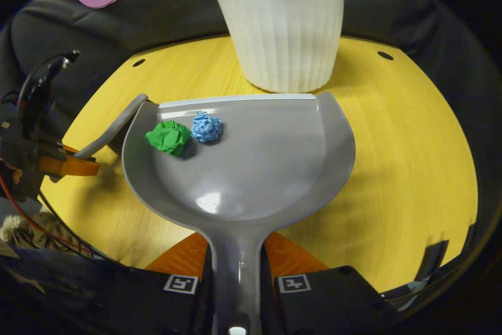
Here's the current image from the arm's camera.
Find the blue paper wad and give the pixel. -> x=206, y=127
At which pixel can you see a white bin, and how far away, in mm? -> x=282, y=31, 167 millimetres
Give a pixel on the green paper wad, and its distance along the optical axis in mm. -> x=169, y=137, 170 millimetres
